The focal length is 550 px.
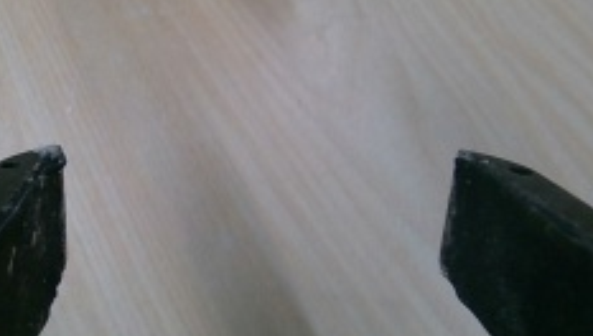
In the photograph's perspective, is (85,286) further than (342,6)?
No

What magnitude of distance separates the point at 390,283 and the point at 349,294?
0.042 ft

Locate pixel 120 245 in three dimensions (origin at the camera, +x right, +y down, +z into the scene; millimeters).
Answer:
(-55, 24, 168)

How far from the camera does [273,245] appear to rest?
174 millimetres

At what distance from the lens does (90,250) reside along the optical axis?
16.6cm

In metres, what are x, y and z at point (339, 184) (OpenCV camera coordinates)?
(0.013, 0.005, 0.181)

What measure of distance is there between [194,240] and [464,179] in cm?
9.5

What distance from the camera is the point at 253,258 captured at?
0.17 meters

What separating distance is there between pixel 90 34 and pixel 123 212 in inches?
2.58

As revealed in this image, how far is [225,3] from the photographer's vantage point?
193 mm

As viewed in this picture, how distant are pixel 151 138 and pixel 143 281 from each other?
0.05 metres

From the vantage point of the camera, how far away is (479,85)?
19.6 cm

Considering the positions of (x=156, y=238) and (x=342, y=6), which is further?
(x=342, y=6)

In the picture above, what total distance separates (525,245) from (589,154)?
124 millimetres

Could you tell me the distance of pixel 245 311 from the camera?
0.17 meters

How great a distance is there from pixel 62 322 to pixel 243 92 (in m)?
0.09

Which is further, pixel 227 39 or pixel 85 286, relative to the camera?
pixel 227 39

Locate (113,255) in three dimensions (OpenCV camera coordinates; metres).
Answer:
(-0.057, 0.028, 0.167)

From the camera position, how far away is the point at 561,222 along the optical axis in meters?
0.08

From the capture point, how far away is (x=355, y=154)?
0.605ft

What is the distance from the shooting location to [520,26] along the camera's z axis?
0.666ft
